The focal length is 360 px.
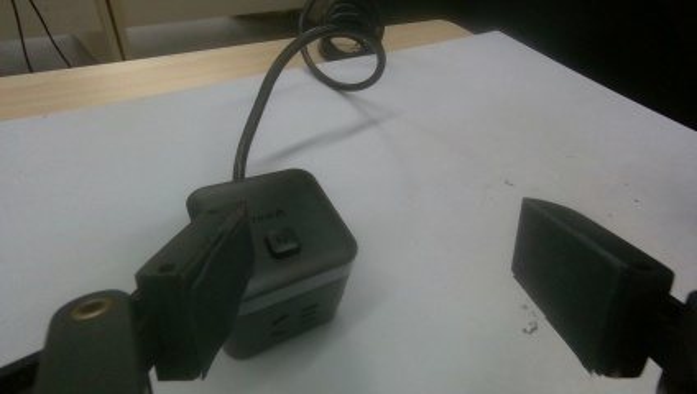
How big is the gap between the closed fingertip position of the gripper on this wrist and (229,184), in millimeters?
82

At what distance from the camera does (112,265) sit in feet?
0.611

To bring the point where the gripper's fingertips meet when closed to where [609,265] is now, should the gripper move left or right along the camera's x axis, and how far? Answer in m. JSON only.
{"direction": "right", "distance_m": 0.040}

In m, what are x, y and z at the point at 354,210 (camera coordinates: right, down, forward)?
(0.004, 0.009, 0.244)

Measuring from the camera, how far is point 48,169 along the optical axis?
0.721ft

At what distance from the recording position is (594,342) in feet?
0.229

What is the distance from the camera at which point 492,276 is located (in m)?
0.228

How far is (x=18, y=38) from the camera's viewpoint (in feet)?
3.577

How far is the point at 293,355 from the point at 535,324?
5.59 inches

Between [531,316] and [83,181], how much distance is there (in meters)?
0.286

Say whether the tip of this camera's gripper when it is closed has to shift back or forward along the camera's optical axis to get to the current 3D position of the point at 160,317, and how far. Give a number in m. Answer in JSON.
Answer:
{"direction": "back", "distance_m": 0.050}

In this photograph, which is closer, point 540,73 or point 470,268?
point 470,268

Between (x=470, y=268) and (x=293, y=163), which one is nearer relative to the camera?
(x=470, y=268)

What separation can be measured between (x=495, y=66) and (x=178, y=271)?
494 mm

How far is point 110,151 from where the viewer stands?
9.42 inches

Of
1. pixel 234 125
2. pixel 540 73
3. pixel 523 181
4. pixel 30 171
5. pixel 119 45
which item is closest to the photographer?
pixel 30 171

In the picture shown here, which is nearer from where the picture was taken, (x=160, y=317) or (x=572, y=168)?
(x=160, y=317)

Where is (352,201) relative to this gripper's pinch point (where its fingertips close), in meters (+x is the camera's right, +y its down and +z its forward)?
(-0.007, -0.005, 0.137)

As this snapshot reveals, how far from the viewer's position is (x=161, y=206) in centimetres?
21.8

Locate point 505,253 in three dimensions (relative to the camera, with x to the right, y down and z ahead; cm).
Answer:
(10.7, 3.8, 24.4)

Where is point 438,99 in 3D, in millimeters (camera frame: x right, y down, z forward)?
(94, -103, 374)

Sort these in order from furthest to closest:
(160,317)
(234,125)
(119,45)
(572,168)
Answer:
(119,45) → (572,168) → (234,125) → (160,317)

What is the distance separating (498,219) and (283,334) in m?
0.180

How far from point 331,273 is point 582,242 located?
0.095 metres

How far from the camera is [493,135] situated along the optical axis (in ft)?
1.137

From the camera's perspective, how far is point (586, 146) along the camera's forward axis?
1.201 ft

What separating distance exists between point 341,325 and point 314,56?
12.92 inches
